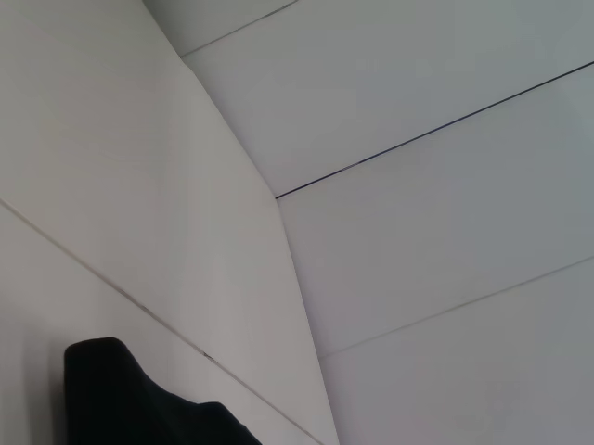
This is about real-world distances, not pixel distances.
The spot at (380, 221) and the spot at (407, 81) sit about 0.278m from each other.
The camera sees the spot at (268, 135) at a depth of 1.131m.
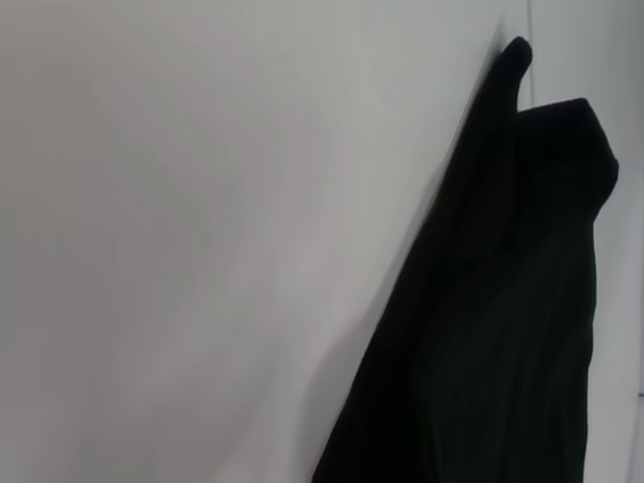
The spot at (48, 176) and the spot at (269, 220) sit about 0.065m from each other.
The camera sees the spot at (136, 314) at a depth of 0.134m.
